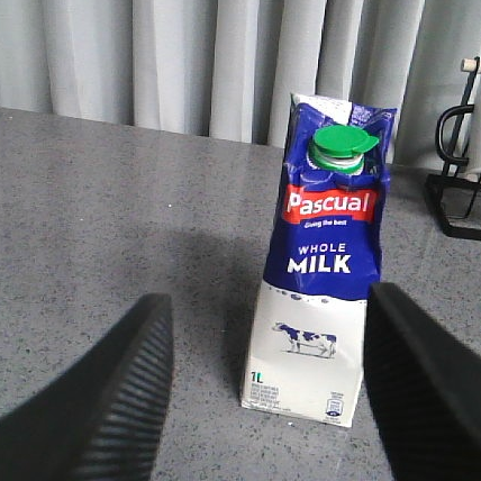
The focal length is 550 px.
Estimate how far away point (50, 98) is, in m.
0.777
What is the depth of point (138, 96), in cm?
74.8
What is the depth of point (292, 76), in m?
0.723
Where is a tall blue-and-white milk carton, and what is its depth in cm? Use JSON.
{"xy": [320, 278], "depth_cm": 31.0}
